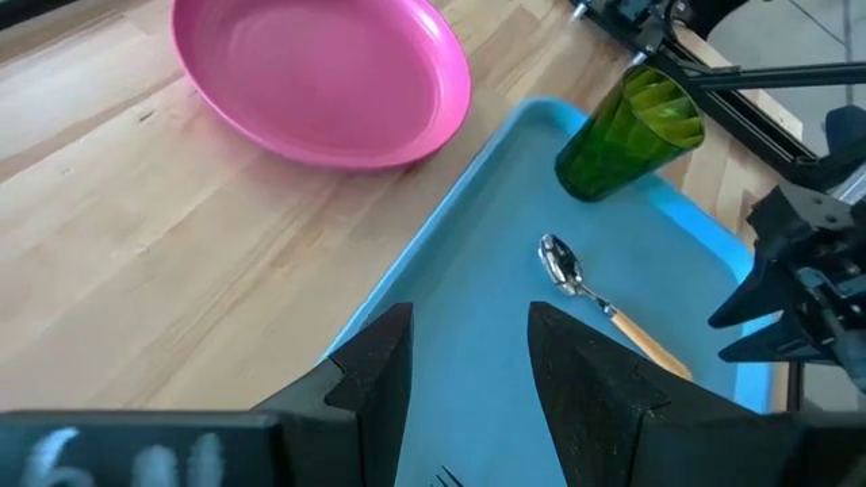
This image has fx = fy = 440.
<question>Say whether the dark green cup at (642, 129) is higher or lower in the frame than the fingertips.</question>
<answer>Higher</answer>
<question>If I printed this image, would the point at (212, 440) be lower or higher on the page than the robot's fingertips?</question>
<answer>Lower</answer>
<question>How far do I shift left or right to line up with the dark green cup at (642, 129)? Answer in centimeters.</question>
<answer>15.9 centimeters to the right</answer>
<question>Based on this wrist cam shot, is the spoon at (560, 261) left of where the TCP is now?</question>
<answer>No</answer>
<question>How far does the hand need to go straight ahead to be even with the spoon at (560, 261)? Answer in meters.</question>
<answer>0.270 meters</answer>
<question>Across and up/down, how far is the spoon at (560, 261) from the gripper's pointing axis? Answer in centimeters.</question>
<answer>10.1 centimeters to the right, 9.1 centimeters down</answer>
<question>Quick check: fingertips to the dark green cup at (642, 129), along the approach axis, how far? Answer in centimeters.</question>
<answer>27.7 centimeters</answer>
